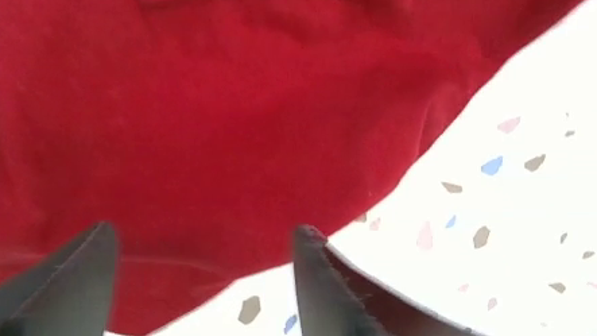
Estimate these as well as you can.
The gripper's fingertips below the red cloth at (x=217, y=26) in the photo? yes
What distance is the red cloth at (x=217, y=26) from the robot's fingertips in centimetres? 11.7
